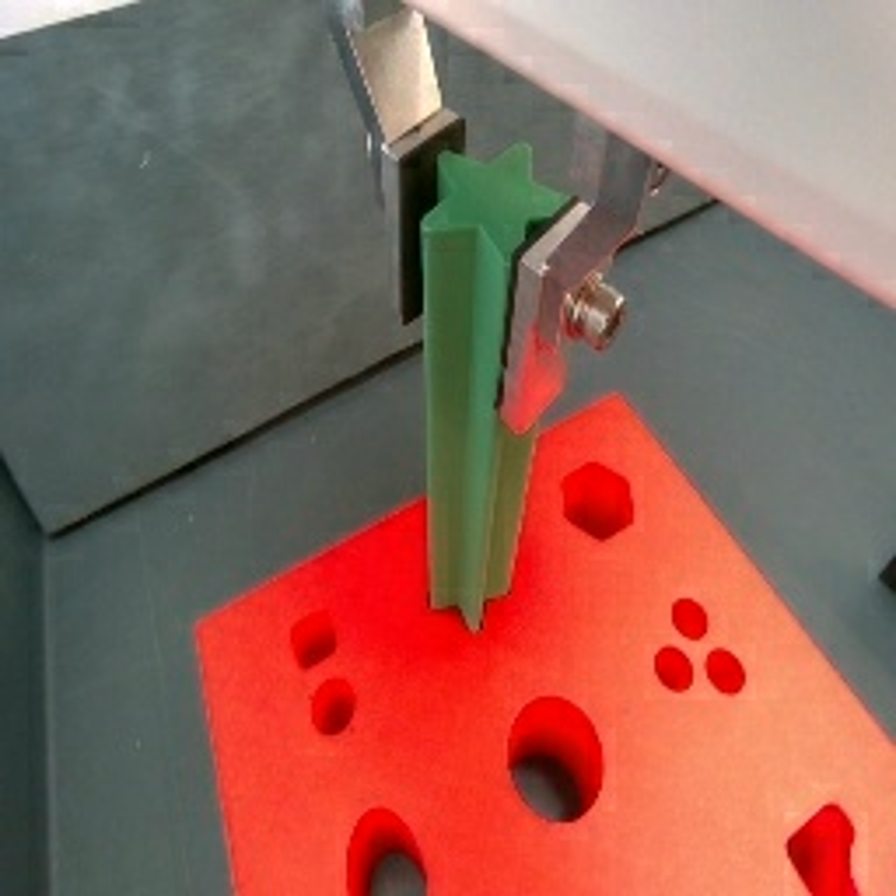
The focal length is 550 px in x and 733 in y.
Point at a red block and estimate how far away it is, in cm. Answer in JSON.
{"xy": [701, 736], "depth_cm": 20.6}
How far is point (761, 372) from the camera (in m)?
0.37
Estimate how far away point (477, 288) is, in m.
0.13
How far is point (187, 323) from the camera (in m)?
0.34
